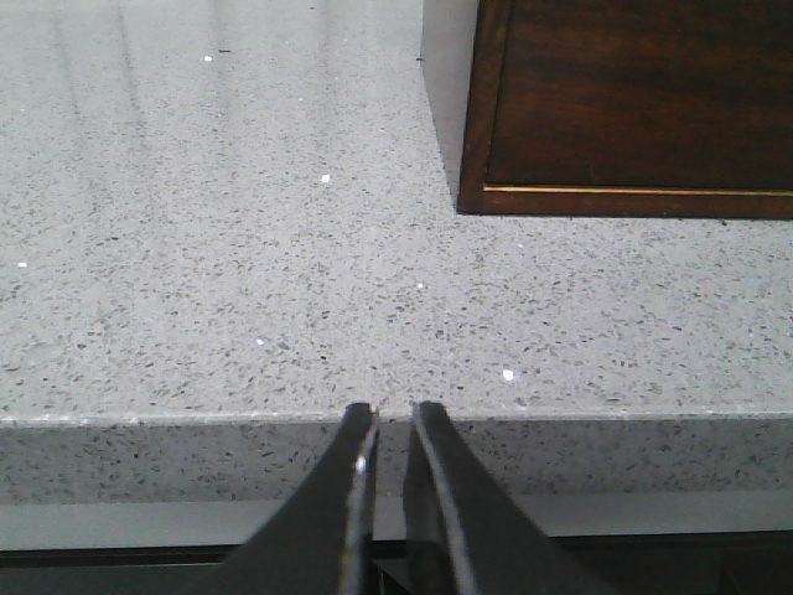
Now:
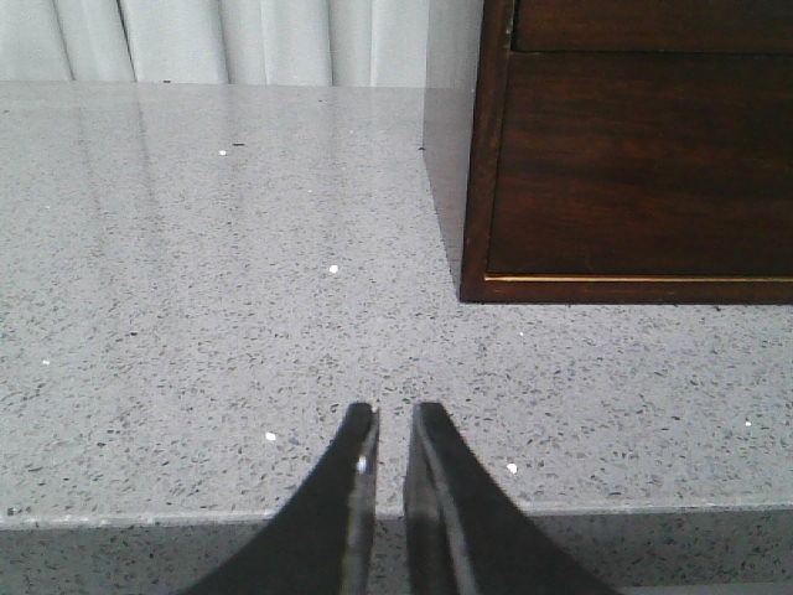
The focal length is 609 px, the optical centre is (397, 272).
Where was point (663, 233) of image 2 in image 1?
[674, 141]
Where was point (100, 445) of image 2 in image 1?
[81, 347]
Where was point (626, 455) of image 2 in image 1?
[625, 363]
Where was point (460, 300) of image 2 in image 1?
[457, 211]
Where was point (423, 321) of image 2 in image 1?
[418, 232]
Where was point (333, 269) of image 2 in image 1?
[325, 179]
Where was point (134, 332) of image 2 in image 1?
[115, 237]
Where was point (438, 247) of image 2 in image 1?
[435, 158]
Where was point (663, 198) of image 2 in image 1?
[677, 103]
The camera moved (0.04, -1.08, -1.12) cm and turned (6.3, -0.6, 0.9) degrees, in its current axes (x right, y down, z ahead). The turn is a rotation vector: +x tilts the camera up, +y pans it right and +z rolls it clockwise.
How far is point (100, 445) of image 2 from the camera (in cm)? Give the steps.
Same point in image 1: (81, 347)
Lens distortion: small
With the camera's turn undone = (81, 347) rotated by (-6.3, 0.6, -0.9) degrees = (85, 421)
Shift in y = 421 - 445 = -24 px
Pixels from centre = 421 - 272 = 149 px
Depth = (focal length * move down - pixels from centre * move ahead) / shift = (609 * (-1.08) - 149 * (-1.12)) / (-24) = (-657.72 - (-166.88)) / (-24) = -490.84 / (-24) = 20.5 cm
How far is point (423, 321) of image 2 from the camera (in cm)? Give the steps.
Same point in image 1: (418, 232)
Lens distortion: small
With the camera's turn undone = (418, 232) rotated by (-6.3, 0.6, -0.9) degrees = (424, 299)
Shift in y = 299 - 321 = -22 px
Pixels from centre = 299 - 272 = 27 px
Depth = (focal length * move down - pixels from centre * move ahead) / shift = (609 * (-1.08) - 27 * (-1.12)) / (-22) = (-657.72 - (-30.24)) / (-22) = -627.48 / (-22) = 28.5 cm
